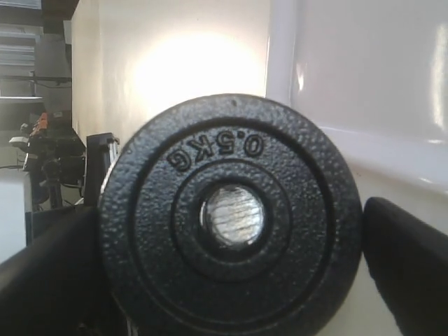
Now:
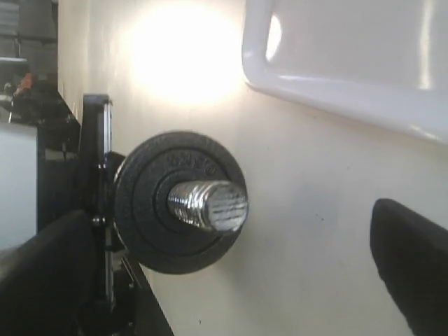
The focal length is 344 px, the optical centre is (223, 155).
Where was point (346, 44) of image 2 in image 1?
[401, 98]
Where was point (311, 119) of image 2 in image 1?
[361, 178]
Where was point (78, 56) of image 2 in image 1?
[94, 95]
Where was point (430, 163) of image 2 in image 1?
out of view
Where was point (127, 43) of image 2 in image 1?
[144, 84]
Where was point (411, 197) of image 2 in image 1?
out of view
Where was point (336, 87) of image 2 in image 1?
[392, 145]
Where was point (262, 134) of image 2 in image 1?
hidden
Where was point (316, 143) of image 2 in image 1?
hidden
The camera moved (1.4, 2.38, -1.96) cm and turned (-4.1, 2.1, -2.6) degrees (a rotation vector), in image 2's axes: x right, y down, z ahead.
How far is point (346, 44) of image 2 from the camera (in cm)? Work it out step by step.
Match in image 1: (401, 98)
Lens distortion: small
Corrected for the turn = (401, 98) rotated by (4.1, -2.1, 2.6) degrees = (391, 82)
Shift in x = 391 - 346 = 45 px
Pixels from centre = 391 - 223 = 168 px
Depth = (focal length * move right - pixels from centre * move ahead) / shift = (344 * 1.4 - 168 * (-1.96)) / 45 = (481.6 - (-329.28)) / 45 = 810.88 / 45 = 18.0 cm
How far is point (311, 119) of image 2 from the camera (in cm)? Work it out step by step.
Match in image 1: (361, 178)
Lens distortion: small
Corrected for the turn = (361, 178) rotated by (4.1, -2.1, 2.6) degrees = (346, 159)
Shift in y = 159 - 119 = 40 px
Pixels from centre = 159 - 155 = 4 px
Depth = (focal length * move down - pixels from centre * move ahead) / shift = (344 * 2.38 - 4 * (-1.96)) / 40 = (818.72 - (-7.84)) / 40 = 826.56 / 40 = 20.7 cm
